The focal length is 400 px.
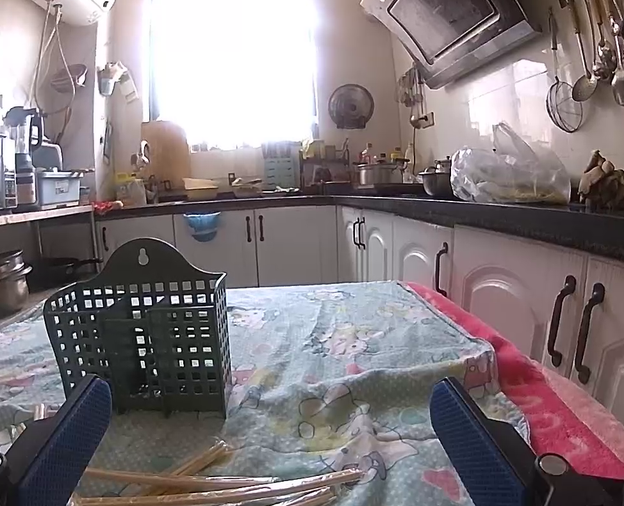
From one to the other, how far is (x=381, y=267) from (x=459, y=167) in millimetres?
639

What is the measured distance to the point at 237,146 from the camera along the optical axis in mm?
2456

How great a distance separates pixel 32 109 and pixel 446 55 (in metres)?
1.797

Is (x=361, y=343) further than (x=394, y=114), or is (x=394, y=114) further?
(x=394, y=114)

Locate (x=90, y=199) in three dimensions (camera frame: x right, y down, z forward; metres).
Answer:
(-1.247, -0.321, 1.963)

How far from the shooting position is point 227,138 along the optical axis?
2493 mm

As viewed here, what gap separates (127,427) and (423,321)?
438 mm

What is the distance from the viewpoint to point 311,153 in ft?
7.910

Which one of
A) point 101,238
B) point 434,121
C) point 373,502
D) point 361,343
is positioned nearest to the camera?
point 373,502

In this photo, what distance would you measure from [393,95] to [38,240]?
236.5 cm

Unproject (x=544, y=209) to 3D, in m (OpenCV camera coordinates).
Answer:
(0.314, -0.061, 0.461)

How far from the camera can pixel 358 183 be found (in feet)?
7.662

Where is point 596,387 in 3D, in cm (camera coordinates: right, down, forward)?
(36.0, 15.9, 37.3)

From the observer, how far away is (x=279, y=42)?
246.5 centimetres

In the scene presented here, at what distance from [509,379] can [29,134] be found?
1.719 m

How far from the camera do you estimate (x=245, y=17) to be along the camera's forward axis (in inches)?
95.36

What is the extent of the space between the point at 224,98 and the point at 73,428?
2.680 m

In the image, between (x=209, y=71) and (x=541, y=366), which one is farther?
(x=209, y=71)

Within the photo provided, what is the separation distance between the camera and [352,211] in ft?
5.590

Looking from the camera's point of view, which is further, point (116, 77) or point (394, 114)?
point (394, 114)

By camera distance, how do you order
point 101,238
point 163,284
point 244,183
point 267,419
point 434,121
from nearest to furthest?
point 267,419, point 163,284, point 101,238, point 434,121, point 244,183

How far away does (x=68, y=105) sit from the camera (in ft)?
6.163

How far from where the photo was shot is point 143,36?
2.254 m
